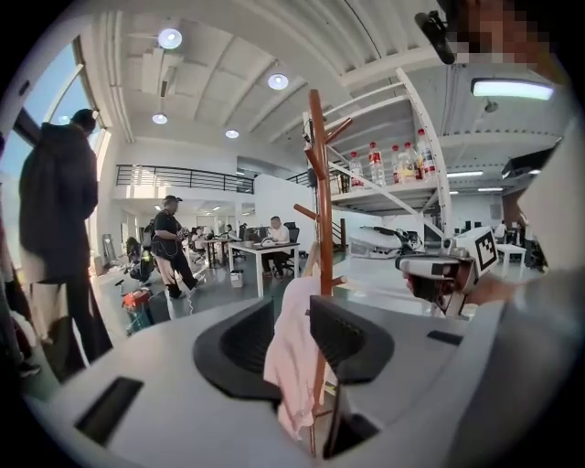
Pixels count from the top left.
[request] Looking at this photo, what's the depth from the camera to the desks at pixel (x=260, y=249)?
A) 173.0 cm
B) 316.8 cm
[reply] A) 173.0 cm
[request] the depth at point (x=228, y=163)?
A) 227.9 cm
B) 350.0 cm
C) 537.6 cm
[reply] C) 537.6 cm
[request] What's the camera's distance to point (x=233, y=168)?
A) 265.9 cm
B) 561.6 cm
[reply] B) 561.6 cm
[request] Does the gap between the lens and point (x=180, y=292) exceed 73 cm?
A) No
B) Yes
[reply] B) Yes
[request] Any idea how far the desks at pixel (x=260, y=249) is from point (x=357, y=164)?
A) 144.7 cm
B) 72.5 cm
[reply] A) 144.7 cm
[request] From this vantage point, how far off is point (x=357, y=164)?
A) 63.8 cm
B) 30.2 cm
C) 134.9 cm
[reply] A) 63.8 cm
